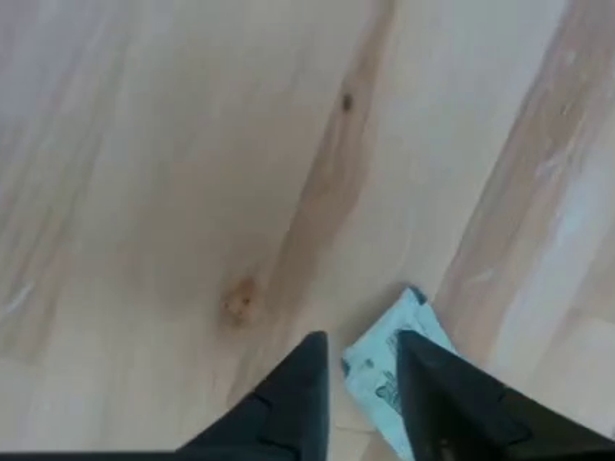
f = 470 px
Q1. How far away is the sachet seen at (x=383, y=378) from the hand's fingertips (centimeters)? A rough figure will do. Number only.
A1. 2

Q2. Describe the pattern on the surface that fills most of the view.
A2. It has wood grain in light and darker brown streaks, with a couple of knots.

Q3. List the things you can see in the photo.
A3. A small pale packet and a dark two-fingered gripper are in view over a wooden surface.

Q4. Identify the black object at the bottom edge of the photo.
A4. It appears to be the gripper, with two dark fingers.

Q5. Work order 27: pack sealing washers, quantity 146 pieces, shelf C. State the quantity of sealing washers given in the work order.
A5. The work order gives a quantity of 146 pieces.

